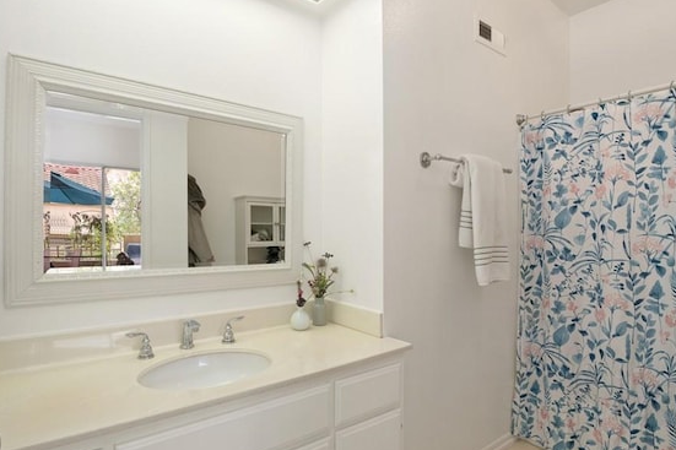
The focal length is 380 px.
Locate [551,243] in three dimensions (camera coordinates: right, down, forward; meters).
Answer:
(1.19, 0.10, 2.19)

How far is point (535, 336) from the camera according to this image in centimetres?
227

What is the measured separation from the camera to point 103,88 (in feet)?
4.47

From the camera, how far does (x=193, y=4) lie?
1.57 metres

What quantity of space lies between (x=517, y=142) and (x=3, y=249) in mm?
2490

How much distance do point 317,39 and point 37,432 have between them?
189 cm

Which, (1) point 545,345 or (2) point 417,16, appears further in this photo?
(1) point 545,345

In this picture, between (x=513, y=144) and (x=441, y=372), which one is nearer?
(x=441, y=372)

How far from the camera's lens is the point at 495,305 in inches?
86.3

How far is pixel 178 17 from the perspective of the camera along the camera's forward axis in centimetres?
153

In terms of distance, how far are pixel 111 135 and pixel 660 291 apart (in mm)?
2467

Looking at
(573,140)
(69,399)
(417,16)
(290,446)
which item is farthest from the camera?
(573,140)

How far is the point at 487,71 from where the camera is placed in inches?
82.8

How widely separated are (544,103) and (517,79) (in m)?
0.36

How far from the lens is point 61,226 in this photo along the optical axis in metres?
1.30

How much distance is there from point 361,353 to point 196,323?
2.15 ft

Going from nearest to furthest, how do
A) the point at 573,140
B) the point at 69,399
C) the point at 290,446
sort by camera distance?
the point at 69,399
the point at 290,446
the point at 573,140

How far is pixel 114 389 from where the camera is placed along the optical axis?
110 cm

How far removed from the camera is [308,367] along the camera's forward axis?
51.1 inches

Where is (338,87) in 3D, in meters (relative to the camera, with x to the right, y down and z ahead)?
(0.00, -0.68, 1.87)

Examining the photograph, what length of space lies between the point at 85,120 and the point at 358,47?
1176 millimetres

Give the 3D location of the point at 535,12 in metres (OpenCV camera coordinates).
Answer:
(1.24, -1.33, 2.42)

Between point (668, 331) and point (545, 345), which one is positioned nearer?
point (668, 331)
